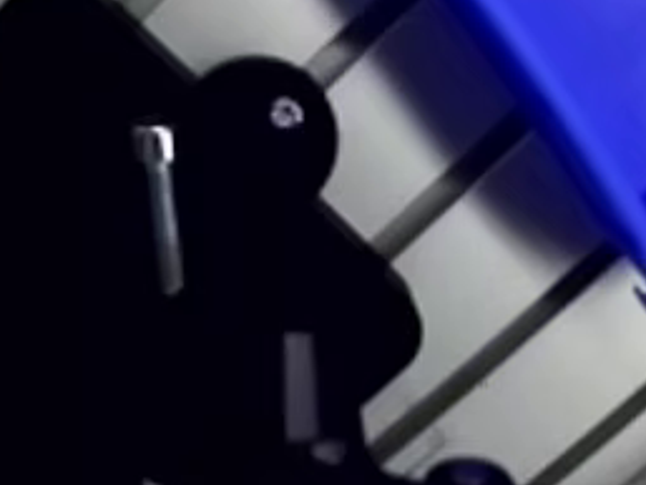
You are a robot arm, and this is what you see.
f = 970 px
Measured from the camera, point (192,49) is 10.3 inches away.
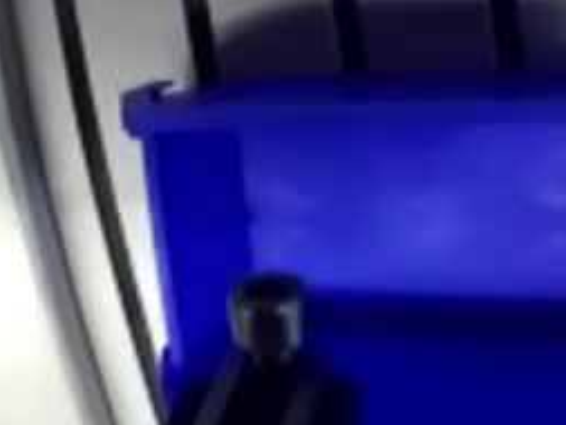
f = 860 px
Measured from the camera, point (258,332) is 6.4 inches away.
